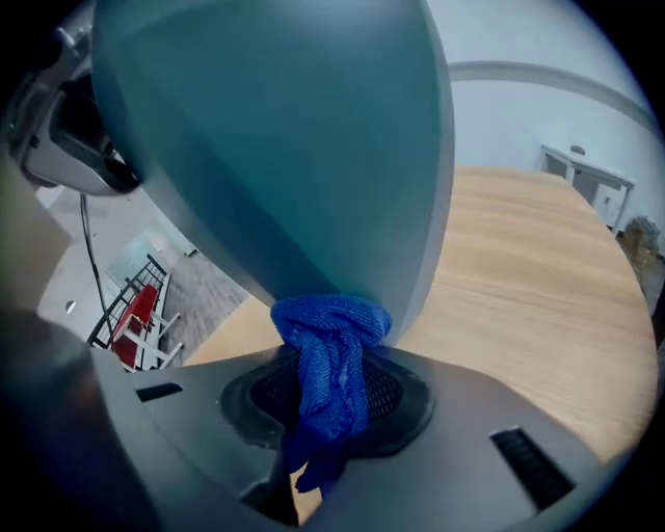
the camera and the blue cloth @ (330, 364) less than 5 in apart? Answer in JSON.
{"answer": true}

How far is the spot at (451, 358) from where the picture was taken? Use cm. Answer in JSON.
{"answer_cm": 13.2}

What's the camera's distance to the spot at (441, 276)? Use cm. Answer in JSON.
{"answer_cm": 20.4}

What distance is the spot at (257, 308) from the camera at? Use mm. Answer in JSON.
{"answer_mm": 317}

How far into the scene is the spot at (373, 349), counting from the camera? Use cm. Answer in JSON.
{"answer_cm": 8.8}

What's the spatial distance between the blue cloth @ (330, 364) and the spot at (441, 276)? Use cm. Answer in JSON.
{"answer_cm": 20.8}

